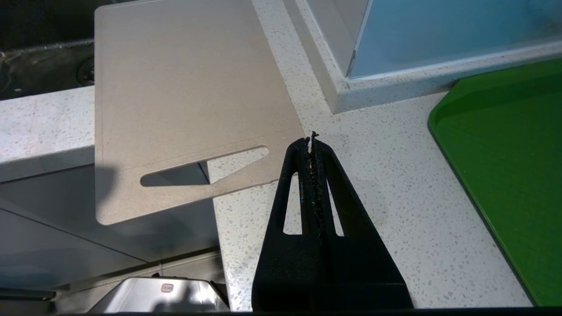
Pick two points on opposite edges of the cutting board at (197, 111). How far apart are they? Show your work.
Real span ≈ 26.2 cm
Endpoints: (95, 112), (295, 111)
Span in pixels = √((295 - 95)² + (112 - 111)²) = 200 px
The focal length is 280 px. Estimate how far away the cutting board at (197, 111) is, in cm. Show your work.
Depth = focal length · real span / span in pixels = 280 · 26.2 / 200 = 36.7 cm
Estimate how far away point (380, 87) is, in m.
0.35
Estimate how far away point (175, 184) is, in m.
0.33
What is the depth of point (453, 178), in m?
0.33
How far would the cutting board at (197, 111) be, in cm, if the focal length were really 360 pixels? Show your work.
Depth = focal length · real span / span in pixels = 360 · 26.2 / 200 = 47.2 cm
